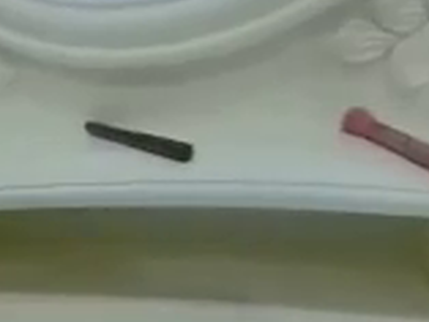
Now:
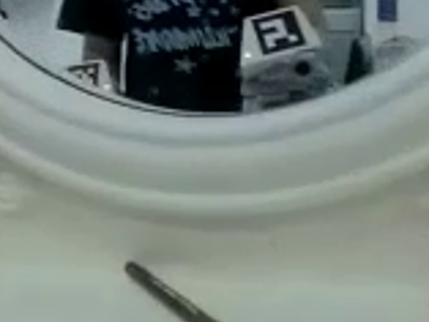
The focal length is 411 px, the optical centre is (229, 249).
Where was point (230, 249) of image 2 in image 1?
[173, 100]
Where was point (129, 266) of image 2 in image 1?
[89, 124]
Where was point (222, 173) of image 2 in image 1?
[159, 27]
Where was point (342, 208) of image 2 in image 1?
[260, 53]
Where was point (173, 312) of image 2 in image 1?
[124, 145]
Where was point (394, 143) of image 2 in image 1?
out of view
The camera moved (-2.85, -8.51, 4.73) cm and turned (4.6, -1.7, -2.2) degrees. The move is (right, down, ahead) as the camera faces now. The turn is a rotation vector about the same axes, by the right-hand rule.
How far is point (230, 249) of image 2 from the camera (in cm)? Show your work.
In image 1: (173, 100)
Lens distortion: too large to triangulate
Depth by eye ≈ 24.6 cm
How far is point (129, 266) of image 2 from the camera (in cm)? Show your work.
In image 1: (89, 124)
Lens distortion: too large to triangulate
Depth by eye ≈ 26.0 cm
